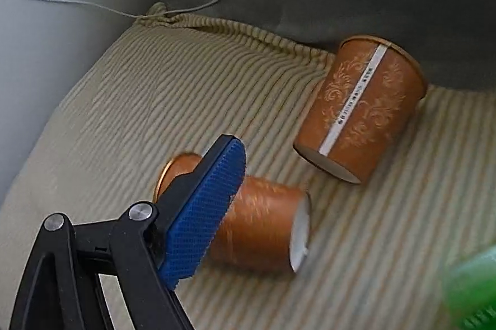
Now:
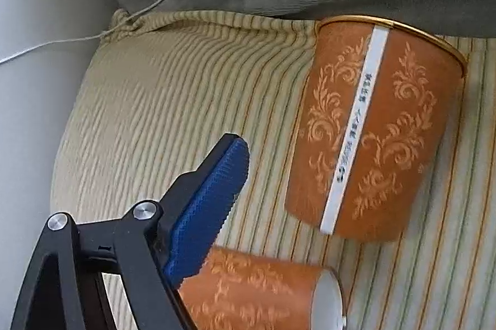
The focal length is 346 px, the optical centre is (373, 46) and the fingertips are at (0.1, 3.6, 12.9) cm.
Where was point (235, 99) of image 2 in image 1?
[257, 88]
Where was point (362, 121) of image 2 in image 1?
[361, 92]
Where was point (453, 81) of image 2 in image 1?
[417, 95]
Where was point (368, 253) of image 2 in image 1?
[342, 187]
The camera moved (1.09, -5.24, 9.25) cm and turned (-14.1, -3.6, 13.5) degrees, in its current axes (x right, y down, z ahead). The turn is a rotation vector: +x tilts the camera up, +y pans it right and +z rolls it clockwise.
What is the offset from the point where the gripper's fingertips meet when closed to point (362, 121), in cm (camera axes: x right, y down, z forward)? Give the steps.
Match in image 1: (361, 92)
Lens distortion: small
Without the rotation = (361, 92) rotated by (14.1, 3.6, -13.5) degrees = (384, 6)
Shift in y = 6 - 121 = -115 px
Pixels from centre = 6 - 46 = -40 px
Depth = (focal length · move down - pixels from centre · move ahead) / shift = (346 · (-5.24) - (-40) · 9.25) / (-115) = (-1813.04 - (-370)) / (-115) = -1443.04 / (-115) = 12.5 cm
Right of the camera = (x - centre x) · depth / focal length = (362 - 373) · 12.5 / 346 = -0.4 cm
Down from the camera = (y - centre y) · depth / focal length = (121 - 46) · 12.5 / 346 = 2.7 cm
Offset = (right, down, depth) - fingertips = (-0.4, 2.7, 12.5) - (0.1, 3.6, 12.9) = (-0.5, -0.9, -0.4) cm
Between the fingers? yes
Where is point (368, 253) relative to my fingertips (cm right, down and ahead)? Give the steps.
Match in image 1: (342, 187)
Lens distortion: too large to triangulate
Depth ≈ 15.5 cm
Right of the camera ≈ -0.3 cm
Down from the camera ≈ 10.6 cm
Offset = (right, down, depth) - fingertips = (-0.3, 10.6, 15.5) - (0.1, 3.6, 12.9) = (-0.4, 7.0, 2.6) cm
Between the fingers? no
